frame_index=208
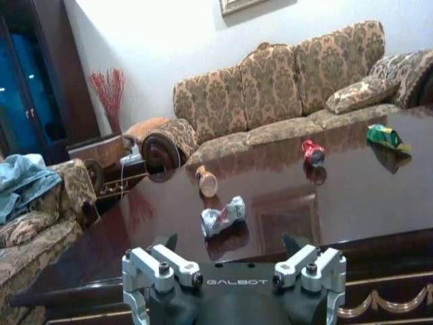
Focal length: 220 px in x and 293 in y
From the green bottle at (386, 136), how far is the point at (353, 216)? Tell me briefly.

They're about 1.4 feet apart.

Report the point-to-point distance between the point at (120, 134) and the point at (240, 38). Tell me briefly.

4.9 feet

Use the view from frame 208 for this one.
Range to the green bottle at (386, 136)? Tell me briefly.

Roughly 2.6 feet from the viewpoint.

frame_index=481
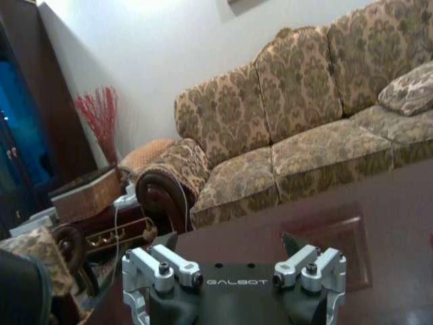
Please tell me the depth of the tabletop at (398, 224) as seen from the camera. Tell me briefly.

Somewhere near 1.8 feet.

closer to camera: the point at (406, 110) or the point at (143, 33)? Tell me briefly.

The point at (406, 110), by the look of it.

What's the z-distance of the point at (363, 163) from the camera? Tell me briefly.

Its depth is about 3.5 feet.

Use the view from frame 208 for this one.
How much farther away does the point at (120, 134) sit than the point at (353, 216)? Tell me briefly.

The point at (120, 134) is farther by 5.8 feet.

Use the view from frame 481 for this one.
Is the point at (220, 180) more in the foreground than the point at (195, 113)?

Yep.

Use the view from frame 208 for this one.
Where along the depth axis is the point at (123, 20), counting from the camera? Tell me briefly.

Approximately 8.4 feet.

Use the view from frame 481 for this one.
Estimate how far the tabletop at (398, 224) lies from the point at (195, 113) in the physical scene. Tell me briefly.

Roughly 5.0 feet in a straight line.

